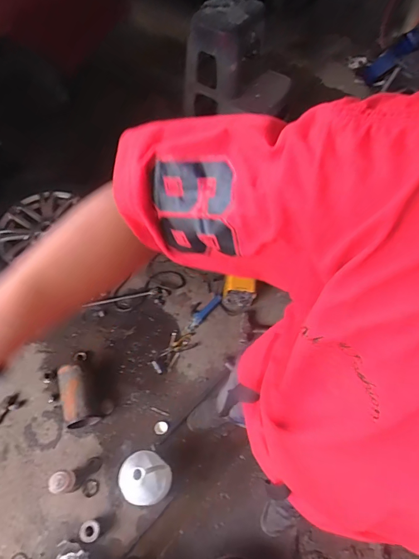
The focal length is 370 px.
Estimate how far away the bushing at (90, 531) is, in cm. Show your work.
Opposite edges: (89, 520), (89, 543)
True size parallel to the image plane ~ 7.3 cm
Size in pixels = 543 - 520 = 23 px
Depth = focal length * true size / size in pixels = 370 * 7.3 / 23 = 117.4 cm
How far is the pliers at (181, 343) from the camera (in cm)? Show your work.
Opposite edges: (163, 350), (196, 345)
True size parallel to the image plane ~ 13.4 cm
Size in pixels = sqrt((196 - 163)**2 + (350 - 345)**2) = 33 px
Depth = focal length * true size / size in pixels = 370 * 13.4 / 33 = 150.2 cm
